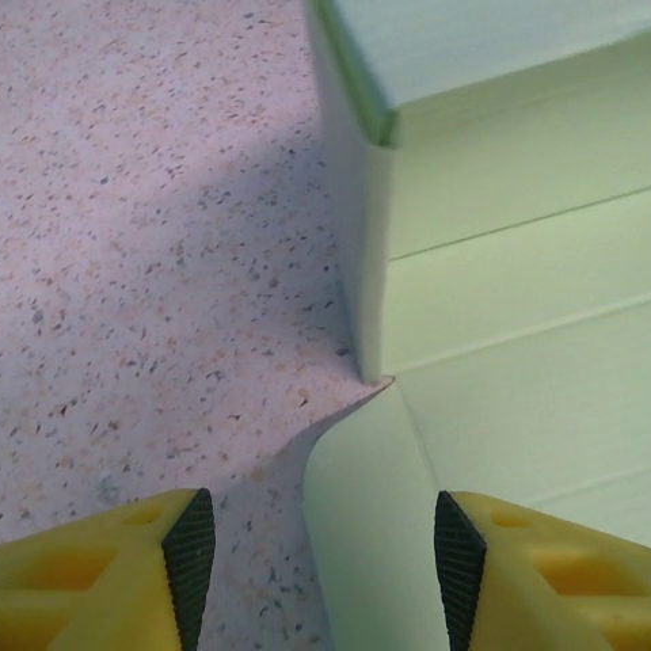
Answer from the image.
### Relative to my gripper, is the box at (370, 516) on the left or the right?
right

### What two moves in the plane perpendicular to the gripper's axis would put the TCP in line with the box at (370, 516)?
right by 13 mm / down by 39 mm

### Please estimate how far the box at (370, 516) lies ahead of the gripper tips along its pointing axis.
38 mm

